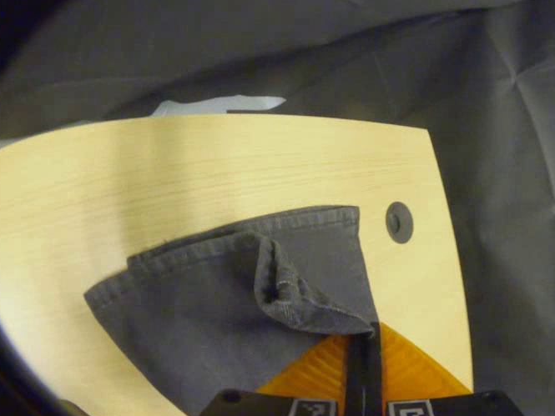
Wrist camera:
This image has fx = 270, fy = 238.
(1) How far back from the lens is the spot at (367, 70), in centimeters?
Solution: The spot at (367, 70) sits about 88.6 centimeters away.
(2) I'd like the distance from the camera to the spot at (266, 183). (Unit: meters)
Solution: Around 0.263 meters.
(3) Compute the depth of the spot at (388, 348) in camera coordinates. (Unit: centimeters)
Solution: It's about 9.9 centimeters away.
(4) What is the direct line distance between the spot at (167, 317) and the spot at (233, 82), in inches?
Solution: It's about 41.8 inches.
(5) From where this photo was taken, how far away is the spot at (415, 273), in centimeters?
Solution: Roughly 34.7 centimeters from the viewpoint.
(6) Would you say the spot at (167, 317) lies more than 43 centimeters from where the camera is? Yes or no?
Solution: no
